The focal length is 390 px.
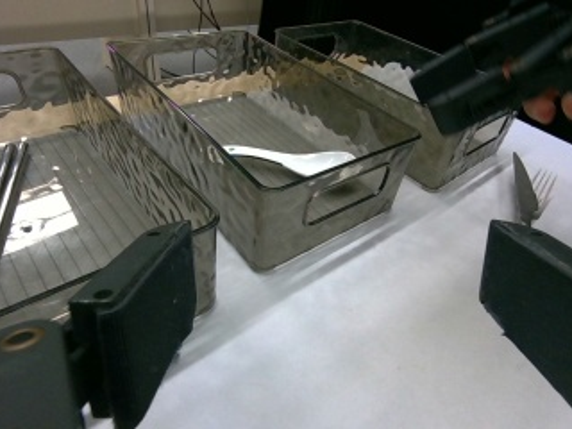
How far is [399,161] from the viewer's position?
0.985 ft

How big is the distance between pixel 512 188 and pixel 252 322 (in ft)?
1.039

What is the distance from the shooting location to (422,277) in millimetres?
291

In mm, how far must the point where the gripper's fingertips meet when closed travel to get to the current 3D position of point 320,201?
233

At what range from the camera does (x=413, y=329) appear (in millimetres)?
255

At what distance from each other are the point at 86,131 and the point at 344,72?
0.842ft

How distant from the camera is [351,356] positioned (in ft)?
0.775

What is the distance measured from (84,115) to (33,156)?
5.7 cm

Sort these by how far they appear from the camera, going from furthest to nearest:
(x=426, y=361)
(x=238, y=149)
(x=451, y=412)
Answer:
(x=238, y=149)
(x=426, y=361)
(x=451, y=412)

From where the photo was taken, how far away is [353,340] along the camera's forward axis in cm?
24.5

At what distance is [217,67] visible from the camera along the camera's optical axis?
1.485 ft

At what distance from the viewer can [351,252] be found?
30.4 centimetres

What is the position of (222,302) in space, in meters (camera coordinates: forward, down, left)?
(0.257, 0.058, 0.041)

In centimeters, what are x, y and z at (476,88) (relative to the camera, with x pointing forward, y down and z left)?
(20.1, -6.7, -10.2)

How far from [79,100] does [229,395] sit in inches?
10.96

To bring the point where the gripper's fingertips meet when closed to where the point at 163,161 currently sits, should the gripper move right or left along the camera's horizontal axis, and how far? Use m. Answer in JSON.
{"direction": "left", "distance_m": 0.090}

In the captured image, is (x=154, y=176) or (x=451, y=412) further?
(x=154, y=176)

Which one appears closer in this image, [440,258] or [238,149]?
[440,258]

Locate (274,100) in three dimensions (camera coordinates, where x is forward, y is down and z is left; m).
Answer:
(0.447, -0.130, 0.013)

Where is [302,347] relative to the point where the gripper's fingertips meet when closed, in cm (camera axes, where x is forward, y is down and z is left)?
(12.6, 7.4, 0.6)

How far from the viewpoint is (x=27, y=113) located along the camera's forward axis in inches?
14.11

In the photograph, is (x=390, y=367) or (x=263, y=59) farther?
(x=263, y=59)

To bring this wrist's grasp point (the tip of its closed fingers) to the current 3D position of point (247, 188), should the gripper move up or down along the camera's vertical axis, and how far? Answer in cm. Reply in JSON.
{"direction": "up", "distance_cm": 2.3}

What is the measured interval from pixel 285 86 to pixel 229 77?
0.085 metres

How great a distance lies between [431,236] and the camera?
327 millimetres

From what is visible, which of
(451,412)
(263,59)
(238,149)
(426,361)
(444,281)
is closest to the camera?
(451,412)

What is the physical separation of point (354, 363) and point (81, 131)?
327mm
